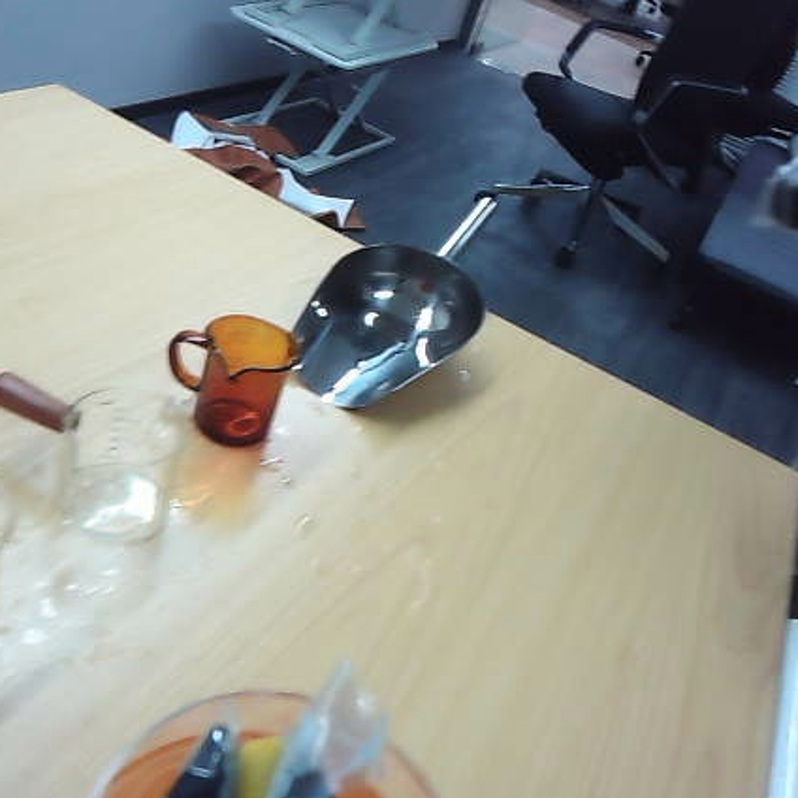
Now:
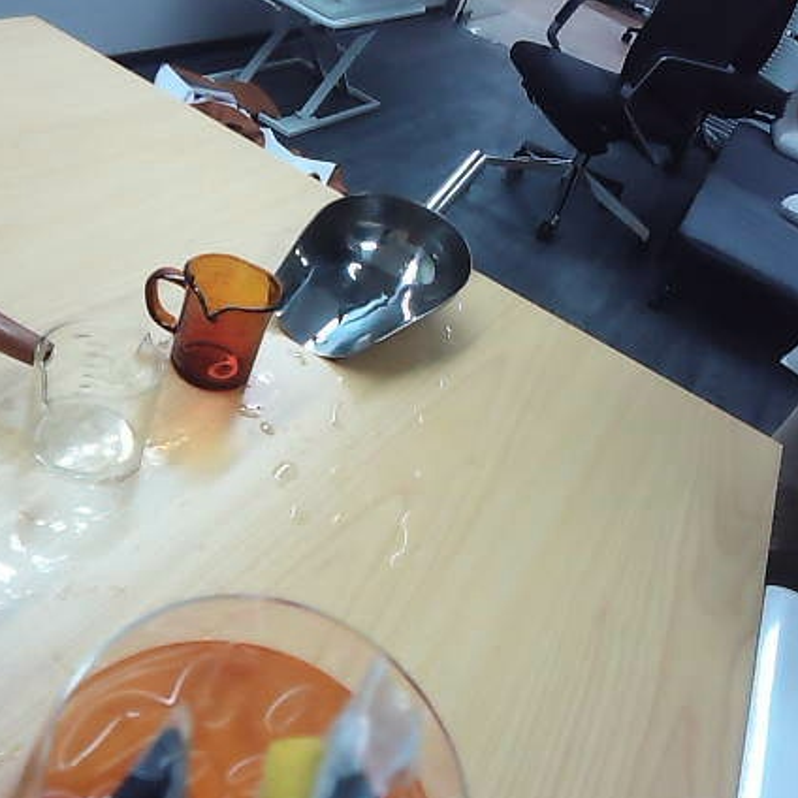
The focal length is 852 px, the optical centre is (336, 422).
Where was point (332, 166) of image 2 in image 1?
[349, 203]
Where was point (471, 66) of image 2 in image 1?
[485, 97]
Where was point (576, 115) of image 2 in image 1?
[590, 142]
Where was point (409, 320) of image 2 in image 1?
[425, 367]
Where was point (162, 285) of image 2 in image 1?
[184, 347]
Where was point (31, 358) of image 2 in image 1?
[59, 426]
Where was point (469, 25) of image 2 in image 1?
[481, 56]
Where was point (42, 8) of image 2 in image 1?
[67, 71]
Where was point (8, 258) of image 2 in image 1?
[35, 326]
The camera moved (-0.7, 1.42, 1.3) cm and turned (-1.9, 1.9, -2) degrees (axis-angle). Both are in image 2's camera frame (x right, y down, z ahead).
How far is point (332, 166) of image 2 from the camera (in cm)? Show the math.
In image 1: (349, 203)
Lens distortion: small
Without the rotation = (349, 203) rotated by (1.9, -1.9, 2) degrees = (329, 173)
Disparity in y = 173 - 166 = 7 px, too small to triangulate
Depth ~ 257.6 cm
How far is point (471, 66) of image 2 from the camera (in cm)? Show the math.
In image 1: (485, 97)
Lens distortion: small
Without the rotation = (485, 97) rotated by (1.9, -1.9, 2) degrees = (470, 71)
Disparity in y = 71 - 66 = 5 px, too small to triangulate
Depth ~ 402.5 cm
